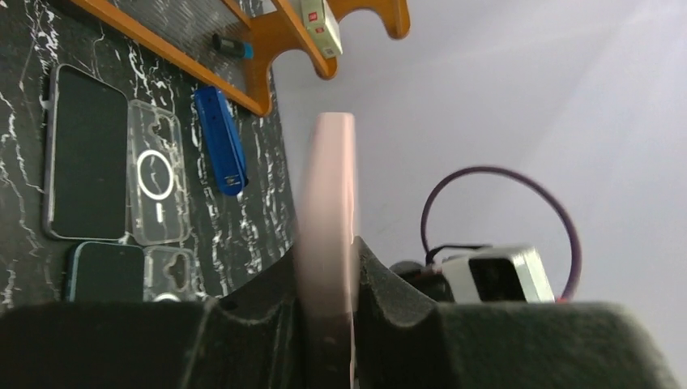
1. the depth at the point at (53, 235)? Answer in a sentence.
From the lens, the point at (53, 235) is about 26.1 centimeters away.
2. the depth at the point at (462, 87)? Answer in a sentence.
From the lens, the point at (462, 87) is about 75.5 centimeters away.
3. the depth at the point at (335, 314)? Answer in a sentence.
From the lens, the point at (335, 314) is about 8.1 centimeters away.
4. the depth at the point at (233, 162)? Answer in a sentence.
From the lens, the point at (233, 162) is about 50.0 centimeters away.
5. the depth at the point at (609, 186)? Answer in a sentence.
From the lens, the point at (609, 186) is about 70.1 centimeters away.
6. the depth at the point at (605, 201)? Answer in a sentence.
From the lens, the point at (605, 201) is about 70.5 centimeters away.
7. What is the distance between the camera and the point at (125, 113)? Answer in a sentence.
The point at (125, 113) has a depth from the camera of 34.3 centimeters.
